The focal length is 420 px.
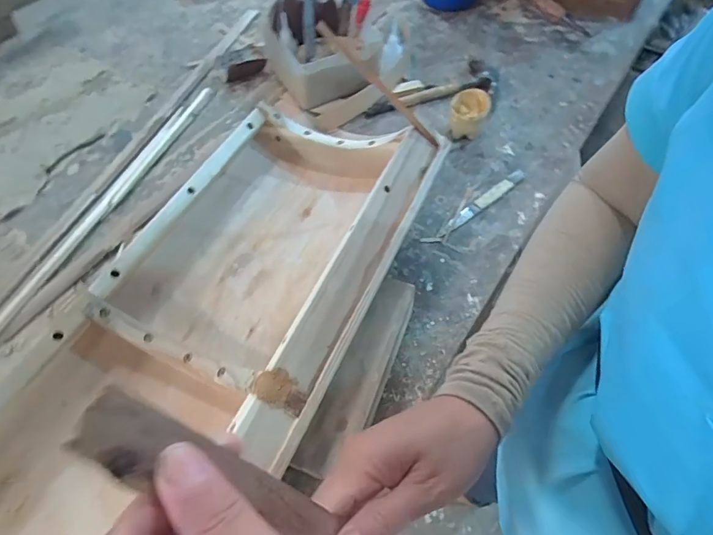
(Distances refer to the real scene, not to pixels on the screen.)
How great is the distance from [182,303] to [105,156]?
0.33 metres

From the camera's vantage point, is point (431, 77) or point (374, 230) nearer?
point (374, 230)

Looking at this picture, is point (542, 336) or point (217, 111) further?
point (217, 111)

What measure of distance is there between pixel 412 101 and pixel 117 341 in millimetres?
556

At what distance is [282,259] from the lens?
52.6 centimetres

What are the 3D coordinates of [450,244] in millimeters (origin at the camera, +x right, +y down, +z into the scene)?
(125, -30, 556)

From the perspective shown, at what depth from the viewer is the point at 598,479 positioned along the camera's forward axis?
10.57 inches

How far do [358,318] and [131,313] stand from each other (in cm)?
26.0

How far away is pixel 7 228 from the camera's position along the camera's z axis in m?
0.59

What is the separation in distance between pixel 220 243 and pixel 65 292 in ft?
0.66

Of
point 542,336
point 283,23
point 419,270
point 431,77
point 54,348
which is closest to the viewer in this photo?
point 542,336

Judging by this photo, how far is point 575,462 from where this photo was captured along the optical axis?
0.915ft

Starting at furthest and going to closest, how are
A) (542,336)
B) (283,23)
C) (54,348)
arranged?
(283,23)
(54,348)
(542,336)

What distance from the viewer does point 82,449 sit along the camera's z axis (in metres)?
0.12

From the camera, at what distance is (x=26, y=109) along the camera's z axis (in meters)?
0.72

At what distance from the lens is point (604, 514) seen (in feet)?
0.86

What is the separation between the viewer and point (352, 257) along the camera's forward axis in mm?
401

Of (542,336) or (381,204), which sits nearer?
(542,336)

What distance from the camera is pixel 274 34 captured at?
688mm

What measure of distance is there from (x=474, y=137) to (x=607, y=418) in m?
0.50

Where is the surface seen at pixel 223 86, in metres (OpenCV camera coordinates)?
(-0.232, -0.316, 0.729)

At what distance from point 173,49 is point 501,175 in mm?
649

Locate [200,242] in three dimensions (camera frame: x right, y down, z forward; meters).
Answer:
(-0.199, -0.032, 0.534)
